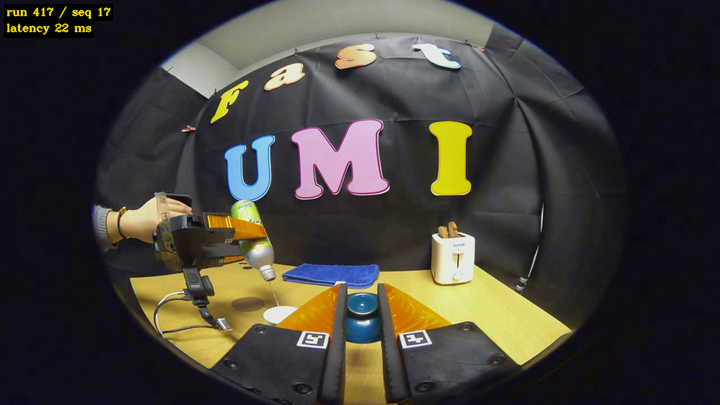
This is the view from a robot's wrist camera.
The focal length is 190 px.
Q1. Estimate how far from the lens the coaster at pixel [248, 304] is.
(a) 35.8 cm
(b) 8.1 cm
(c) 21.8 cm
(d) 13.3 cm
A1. a

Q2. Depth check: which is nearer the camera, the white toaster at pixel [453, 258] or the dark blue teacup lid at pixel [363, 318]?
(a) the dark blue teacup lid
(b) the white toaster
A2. a

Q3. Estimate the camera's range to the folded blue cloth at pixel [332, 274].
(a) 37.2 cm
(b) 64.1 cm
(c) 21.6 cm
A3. b

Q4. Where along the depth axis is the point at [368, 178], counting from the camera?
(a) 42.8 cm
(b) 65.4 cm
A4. b

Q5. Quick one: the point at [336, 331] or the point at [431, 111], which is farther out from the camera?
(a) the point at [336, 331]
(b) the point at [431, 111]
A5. b

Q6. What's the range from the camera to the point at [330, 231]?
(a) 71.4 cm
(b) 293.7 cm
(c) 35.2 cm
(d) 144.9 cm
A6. a

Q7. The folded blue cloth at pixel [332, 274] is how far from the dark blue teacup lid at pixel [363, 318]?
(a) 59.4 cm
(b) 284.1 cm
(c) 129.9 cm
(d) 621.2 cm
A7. a

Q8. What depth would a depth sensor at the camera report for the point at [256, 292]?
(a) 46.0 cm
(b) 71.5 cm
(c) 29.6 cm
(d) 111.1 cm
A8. a

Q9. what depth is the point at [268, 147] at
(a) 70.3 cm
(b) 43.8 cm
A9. a

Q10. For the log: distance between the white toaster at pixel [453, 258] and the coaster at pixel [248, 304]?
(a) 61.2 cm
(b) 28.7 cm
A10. a

